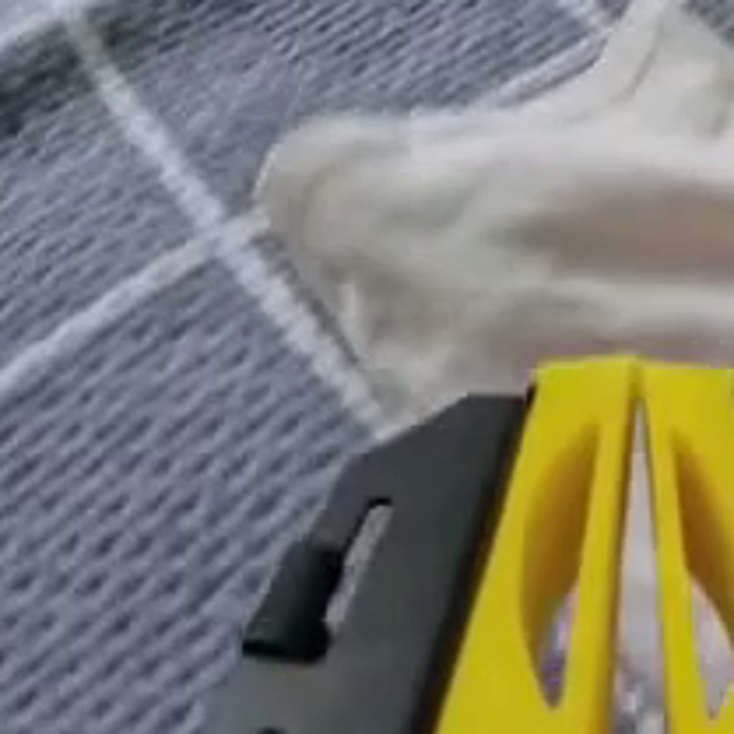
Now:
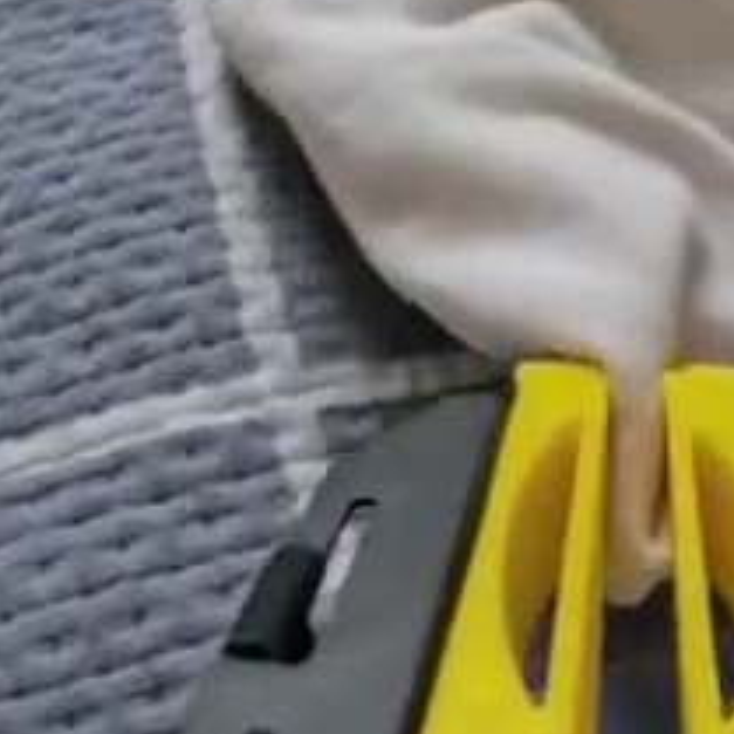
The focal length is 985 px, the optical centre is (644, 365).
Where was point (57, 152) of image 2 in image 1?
[222, 448]
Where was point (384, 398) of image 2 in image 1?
hidden
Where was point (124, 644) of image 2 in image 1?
out of view
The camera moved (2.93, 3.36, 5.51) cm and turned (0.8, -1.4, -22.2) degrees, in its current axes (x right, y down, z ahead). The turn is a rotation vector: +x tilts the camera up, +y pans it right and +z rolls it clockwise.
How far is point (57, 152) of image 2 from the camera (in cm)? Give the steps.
Match in image 1: (222, 448)
Lens distortion: too large to triangulate
Depth by eye ≈ 21.8 cm
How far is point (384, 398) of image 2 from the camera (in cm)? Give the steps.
Match in image 1: hidden, so can't triangulate
Depth by eye ≈ 21.0 cm
